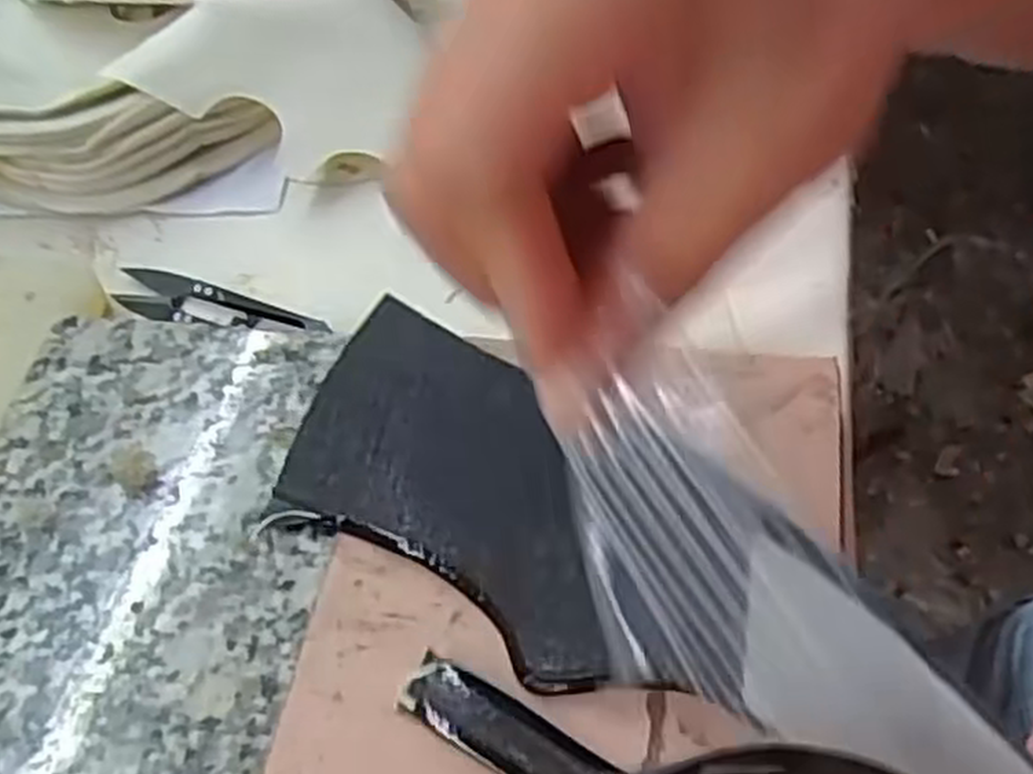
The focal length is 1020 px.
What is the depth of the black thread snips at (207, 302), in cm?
39.7
